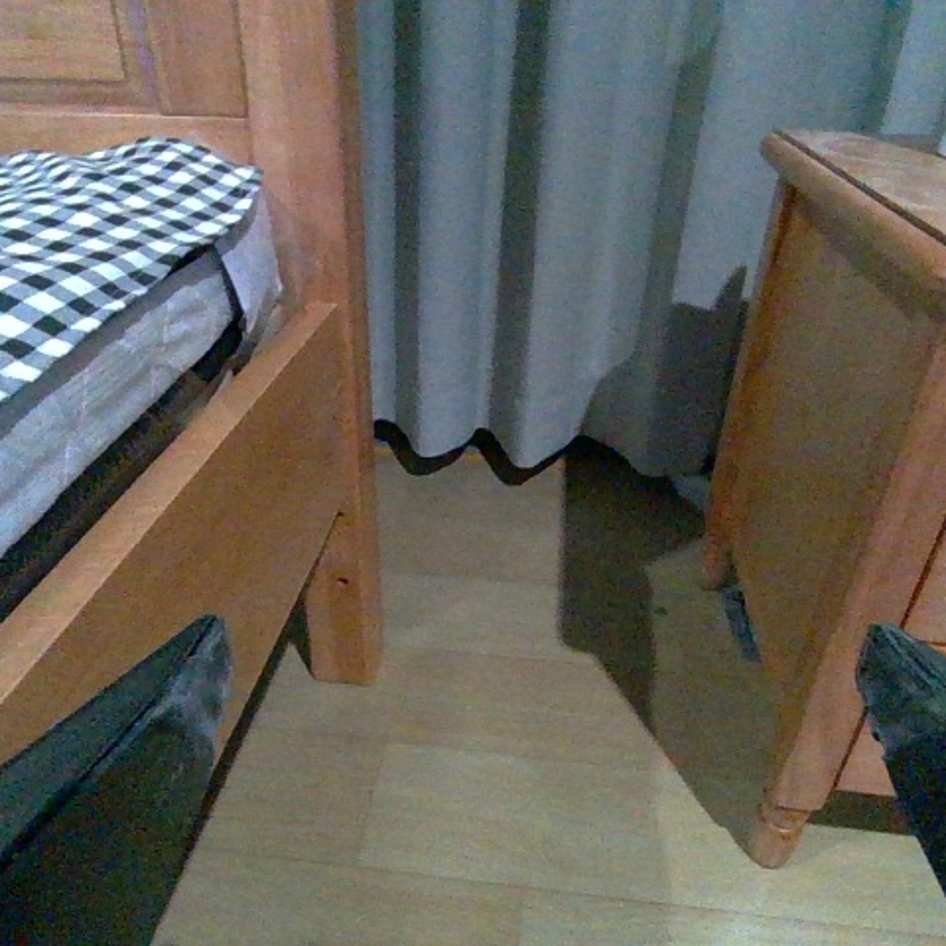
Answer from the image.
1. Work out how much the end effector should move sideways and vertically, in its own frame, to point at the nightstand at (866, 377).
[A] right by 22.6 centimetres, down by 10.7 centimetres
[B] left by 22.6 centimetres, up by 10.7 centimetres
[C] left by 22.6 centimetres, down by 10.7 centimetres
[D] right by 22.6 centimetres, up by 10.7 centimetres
A
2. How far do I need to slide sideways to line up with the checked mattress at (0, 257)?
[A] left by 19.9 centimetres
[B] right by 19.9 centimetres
A
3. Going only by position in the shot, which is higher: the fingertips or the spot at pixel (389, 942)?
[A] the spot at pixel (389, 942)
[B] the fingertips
B
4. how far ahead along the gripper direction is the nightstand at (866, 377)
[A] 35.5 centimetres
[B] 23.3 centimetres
A
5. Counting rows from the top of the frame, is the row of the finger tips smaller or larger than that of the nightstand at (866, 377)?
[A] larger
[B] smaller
A
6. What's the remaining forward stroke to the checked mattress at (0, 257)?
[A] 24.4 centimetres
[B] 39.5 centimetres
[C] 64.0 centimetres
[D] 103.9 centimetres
A
